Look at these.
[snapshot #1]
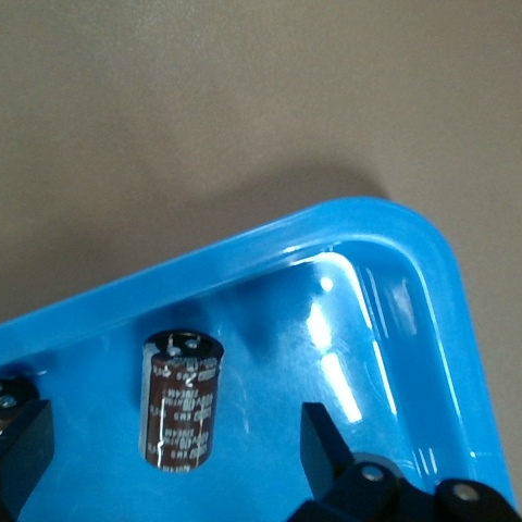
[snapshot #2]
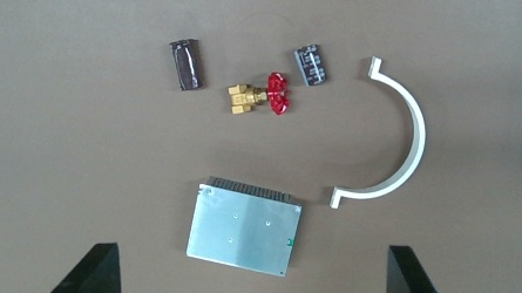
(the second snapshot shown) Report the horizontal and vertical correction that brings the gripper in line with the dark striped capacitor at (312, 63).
To line the gripper up with the dark striped capacitor at (312, 63), it should move 0.047 meters to the right and 0.070 meters up.
